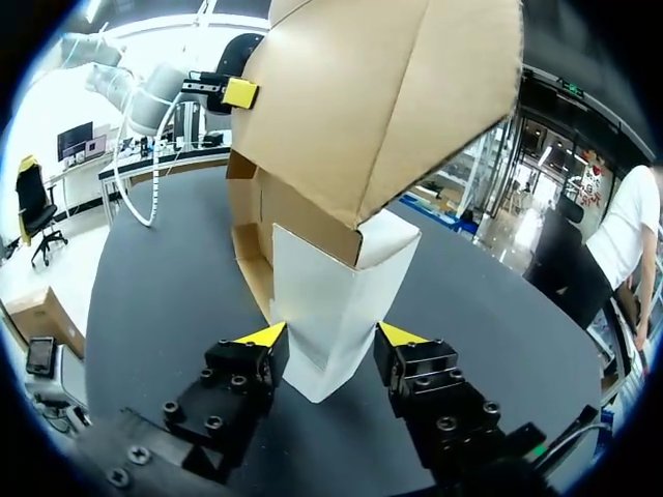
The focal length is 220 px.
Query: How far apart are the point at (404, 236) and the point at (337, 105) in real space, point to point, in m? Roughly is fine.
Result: approximately 0.06 m
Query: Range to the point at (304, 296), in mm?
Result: approximately 95 mm
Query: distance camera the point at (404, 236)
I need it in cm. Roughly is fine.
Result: approximately 9 cm
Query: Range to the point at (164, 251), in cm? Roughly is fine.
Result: approximately 25 cm
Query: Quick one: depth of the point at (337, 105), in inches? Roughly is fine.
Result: approximately 3 in
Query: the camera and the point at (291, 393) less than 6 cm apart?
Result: no
